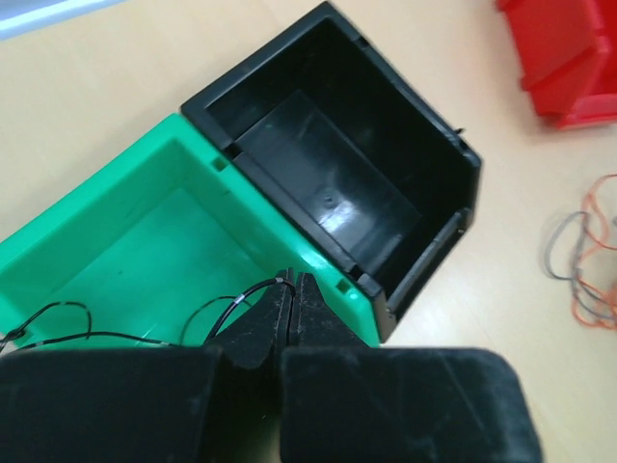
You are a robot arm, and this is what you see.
Measured from the camera, the spot at pixel (415, 403) is 31mm away.
The range offset of the spot at pixel (56, 35) beyond the spot at pixel (270, 231) is 63mm.
The segment joining the spot at pixel (336, 112) and the spot at pixel (367, 197) has a length of 69mm.
The spot at pixel (241, 87) lies at roughly 209mm from the camera.
